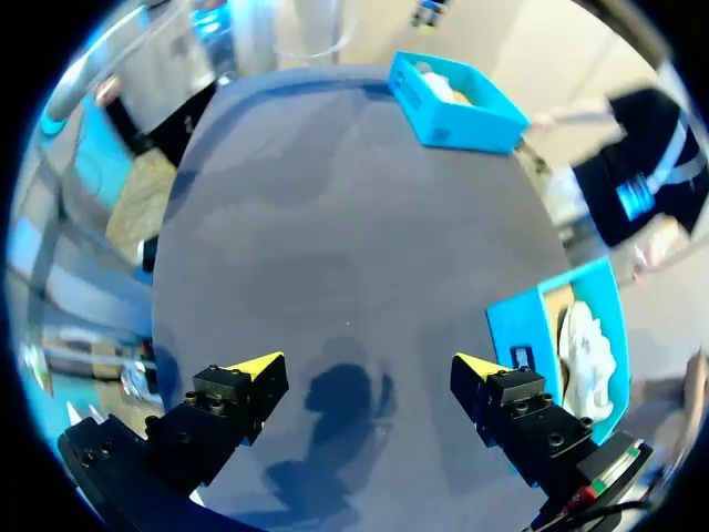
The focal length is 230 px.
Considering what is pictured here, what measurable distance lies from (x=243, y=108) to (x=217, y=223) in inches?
17.69

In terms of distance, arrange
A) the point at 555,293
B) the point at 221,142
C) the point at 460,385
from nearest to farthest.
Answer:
the point at 460,385, the point at 555,293, the point at 221,142

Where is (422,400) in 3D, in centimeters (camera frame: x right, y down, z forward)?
(8.4, 20.5, 32.6)

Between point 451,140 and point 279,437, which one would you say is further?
point 451,140

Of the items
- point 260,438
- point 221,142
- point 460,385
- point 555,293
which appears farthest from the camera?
point 221,142

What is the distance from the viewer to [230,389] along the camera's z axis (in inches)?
2.56

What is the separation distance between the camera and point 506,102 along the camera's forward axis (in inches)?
18.25

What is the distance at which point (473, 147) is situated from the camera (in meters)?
0.523

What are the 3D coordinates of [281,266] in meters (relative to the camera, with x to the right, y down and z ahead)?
(-0.148, -0.010, 0.373)

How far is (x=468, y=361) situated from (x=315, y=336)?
0.925ft

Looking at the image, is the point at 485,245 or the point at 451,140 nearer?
the point at 485,245

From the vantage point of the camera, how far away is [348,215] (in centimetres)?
41.7

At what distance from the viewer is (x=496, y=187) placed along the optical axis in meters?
0.492

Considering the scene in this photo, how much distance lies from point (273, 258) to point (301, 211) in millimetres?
105

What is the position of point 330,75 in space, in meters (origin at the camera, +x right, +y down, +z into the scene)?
(-0.142, -0.708, 0.609)

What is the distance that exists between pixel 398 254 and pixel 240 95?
78.2 centimetres

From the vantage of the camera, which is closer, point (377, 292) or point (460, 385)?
point (460, 385)

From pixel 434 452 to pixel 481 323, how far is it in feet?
0.805

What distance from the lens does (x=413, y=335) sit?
36.0 cm

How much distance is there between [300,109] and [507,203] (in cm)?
60.8

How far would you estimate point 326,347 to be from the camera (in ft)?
1.116

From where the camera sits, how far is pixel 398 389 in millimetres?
330

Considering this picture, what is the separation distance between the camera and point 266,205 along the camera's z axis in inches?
16.04
